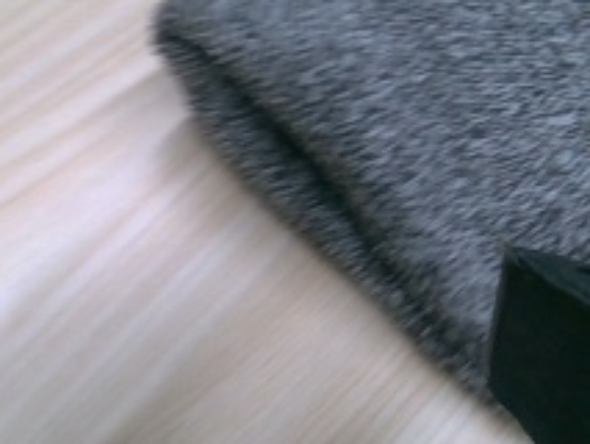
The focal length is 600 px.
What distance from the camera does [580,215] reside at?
14.7 cm

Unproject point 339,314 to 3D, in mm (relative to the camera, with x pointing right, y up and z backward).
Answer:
(10, -22, -147)

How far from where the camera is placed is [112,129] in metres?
0.163

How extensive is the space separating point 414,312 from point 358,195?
30 mm

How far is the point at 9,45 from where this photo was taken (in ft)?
0.568

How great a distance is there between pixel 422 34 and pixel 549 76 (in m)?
0.034

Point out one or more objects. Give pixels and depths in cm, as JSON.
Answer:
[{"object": "towel", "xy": [486, 92], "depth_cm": 15.4}]

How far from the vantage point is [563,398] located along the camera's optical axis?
8.7cm

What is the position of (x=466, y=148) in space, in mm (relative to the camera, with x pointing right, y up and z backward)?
(38, 17, -147)

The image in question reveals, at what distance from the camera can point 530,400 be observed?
0.092 m

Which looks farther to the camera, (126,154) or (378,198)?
(126,154)

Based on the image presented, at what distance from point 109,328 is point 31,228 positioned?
0.113ft

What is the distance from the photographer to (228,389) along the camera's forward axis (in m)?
0.134

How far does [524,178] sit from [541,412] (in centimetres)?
7.0

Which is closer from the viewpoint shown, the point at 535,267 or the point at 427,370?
the point at 535,267

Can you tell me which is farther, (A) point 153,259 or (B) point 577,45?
(B) point 577,45

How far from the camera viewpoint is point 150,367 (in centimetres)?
13.3

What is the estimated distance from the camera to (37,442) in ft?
0.396
